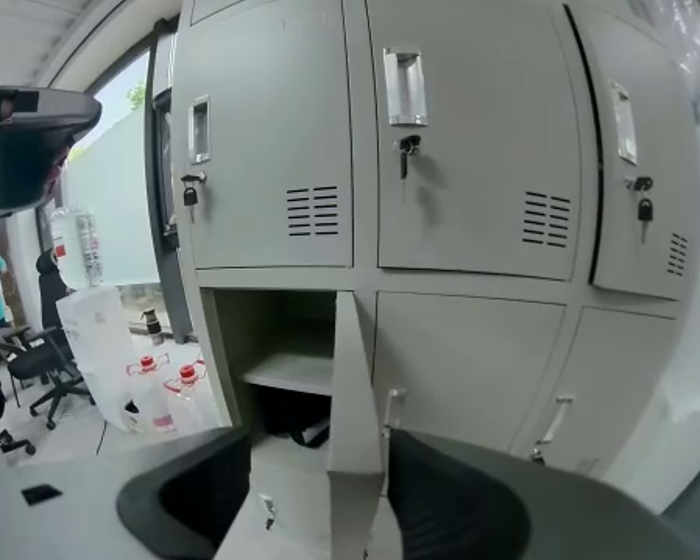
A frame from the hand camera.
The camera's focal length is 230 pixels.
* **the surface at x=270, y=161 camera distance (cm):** 28.7
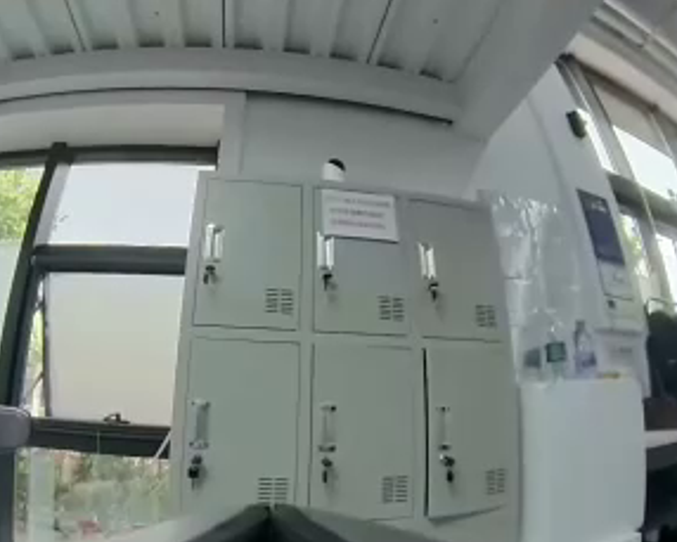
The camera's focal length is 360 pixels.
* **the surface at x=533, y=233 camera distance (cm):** 122.1
